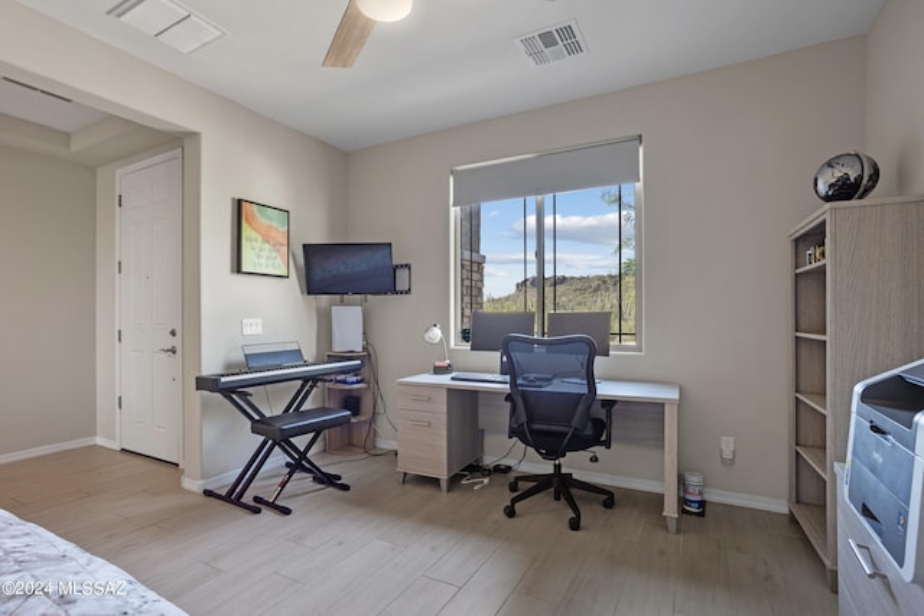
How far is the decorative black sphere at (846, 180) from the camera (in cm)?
205.1
